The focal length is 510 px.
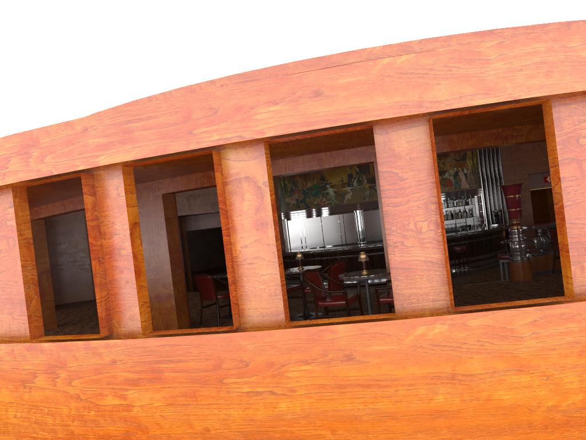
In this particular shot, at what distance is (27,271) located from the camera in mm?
4767

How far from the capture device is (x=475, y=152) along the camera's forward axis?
51.8 feet

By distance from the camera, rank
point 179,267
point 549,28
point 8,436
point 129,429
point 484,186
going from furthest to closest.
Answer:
point 484,186
point 179,267
point 549,28
point 8,436
point 129,429

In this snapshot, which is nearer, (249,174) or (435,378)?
(435,378)

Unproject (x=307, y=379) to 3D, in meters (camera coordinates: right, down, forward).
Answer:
(0.11, 1.15, 3.85)

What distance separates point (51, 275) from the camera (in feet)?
45.6

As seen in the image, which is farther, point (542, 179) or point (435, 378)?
point (542, 179)

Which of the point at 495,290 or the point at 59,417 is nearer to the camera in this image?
the point at 59,417

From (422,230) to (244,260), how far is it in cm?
143

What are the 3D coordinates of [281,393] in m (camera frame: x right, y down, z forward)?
(-0.09, 1.28, 3.88)

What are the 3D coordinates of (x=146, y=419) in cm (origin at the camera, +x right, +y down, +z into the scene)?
(-121, 159, 421)

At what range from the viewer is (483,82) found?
142 inches

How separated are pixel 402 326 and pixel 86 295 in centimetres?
1232

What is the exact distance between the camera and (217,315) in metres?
7.75

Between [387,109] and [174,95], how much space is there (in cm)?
434

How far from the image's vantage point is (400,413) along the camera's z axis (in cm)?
371

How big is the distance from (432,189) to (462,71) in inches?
34.1

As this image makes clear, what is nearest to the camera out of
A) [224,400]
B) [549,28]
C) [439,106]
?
[439,106]

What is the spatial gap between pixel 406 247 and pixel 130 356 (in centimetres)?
243

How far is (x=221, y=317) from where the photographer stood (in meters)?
8.44

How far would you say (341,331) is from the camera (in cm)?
378

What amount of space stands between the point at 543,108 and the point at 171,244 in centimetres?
520

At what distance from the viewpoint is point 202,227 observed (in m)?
16.0
